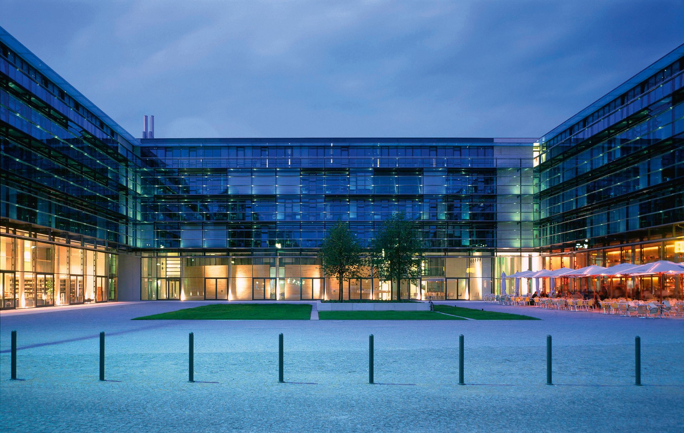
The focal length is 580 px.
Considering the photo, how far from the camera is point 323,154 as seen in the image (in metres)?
57.3

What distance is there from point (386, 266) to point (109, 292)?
27348mm

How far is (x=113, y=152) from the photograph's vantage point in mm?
51875

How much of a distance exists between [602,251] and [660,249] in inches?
351

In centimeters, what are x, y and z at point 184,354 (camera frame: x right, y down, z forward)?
(-373, 328, 1380)

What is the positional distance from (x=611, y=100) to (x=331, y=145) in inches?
993

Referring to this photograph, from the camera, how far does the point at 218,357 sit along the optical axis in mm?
13352

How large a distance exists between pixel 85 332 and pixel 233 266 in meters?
38.0

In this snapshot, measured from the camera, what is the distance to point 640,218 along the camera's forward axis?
39.6m

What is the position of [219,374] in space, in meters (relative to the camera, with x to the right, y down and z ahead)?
(-2.32, 3.00, 11.05)

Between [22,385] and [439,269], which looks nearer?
[22,385]

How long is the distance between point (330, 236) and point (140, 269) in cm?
2296

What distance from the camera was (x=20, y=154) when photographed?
3641 centimetres

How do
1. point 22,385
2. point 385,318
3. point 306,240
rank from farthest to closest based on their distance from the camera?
point 306,240, point 385,318, point 22,385

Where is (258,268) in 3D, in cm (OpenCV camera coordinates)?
(-828, 515, 5766)

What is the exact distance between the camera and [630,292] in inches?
1623

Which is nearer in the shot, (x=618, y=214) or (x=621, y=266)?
(x=621, y=266)

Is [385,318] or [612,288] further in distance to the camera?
[612,288]

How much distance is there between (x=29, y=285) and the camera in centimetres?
3931

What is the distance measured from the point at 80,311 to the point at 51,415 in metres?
29.7

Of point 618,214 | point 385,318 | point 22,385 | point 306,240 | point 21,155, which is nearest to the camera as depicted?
point 22,385

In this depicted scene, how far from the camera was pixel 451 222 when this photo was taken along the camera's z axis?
57.2m

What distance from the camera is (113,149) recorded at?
170 ft
